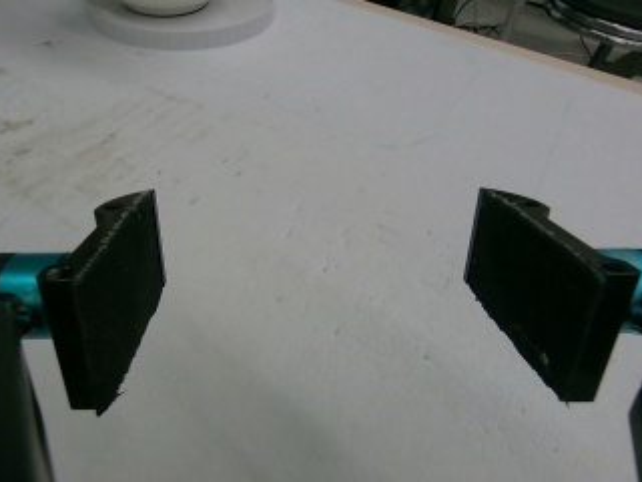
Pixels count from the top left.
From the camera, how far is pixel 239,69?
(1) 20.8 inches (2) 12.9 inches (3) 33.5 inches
(2)
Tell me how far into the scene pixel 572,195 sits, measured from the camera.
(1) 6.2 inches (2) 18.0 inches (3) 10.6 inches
(3)
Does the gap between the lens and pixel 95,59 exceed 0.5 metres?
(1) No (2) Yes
(1)
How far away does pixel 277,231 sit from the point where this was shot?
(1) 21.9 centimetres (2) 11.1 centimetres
(1)
